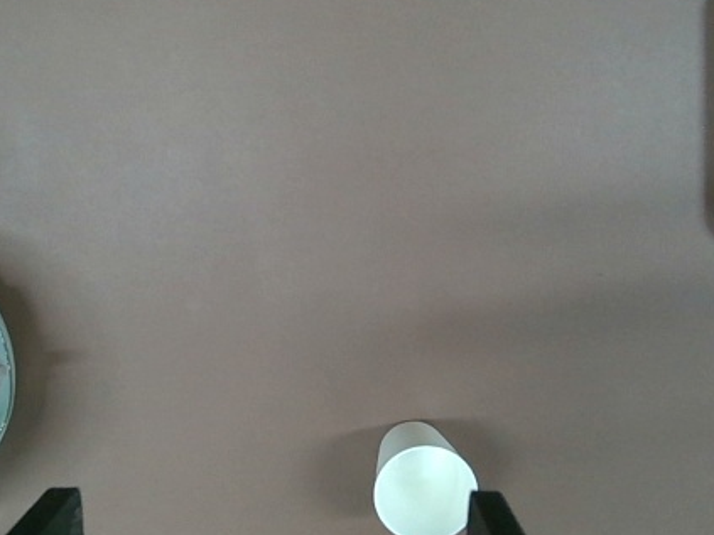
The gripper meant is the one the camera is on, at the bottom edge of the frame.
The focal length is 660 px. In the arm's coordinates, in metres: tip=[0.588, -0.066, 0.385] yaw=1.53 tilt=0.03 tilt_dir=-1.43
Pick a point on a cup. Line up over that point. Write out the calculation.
Cup: pixel (424, 486)
Where the gripper would land: (320, 308)
Error right in the image ≈ 0.077 m
Error up in the image ≈ -0.123 m
Image right, in the arm's axes = (cos(yaw), sin(yaw)) = (cos(1.53), sin(1.53)) = (0.041, 0.999)
Image up, in the arm's axes = (-sin(yaw), cos(yaw)) = (-0.999, 0.041)
Move = error right × image right + error up × image up = 0.077 × (0.041, 0.999) + (-0.123) × (-0.999, 0.041) = (0.126, 0.072) m
Goal = tip + move = (0.588, -0.066) + (0.126, 0.072) = (0.714, 0.006) m
Distance to move = √(0.126² + 0.072²) = 0.145 m
Lined up already (within 0.02 m)? 0.145 ≥ 0.02, so no
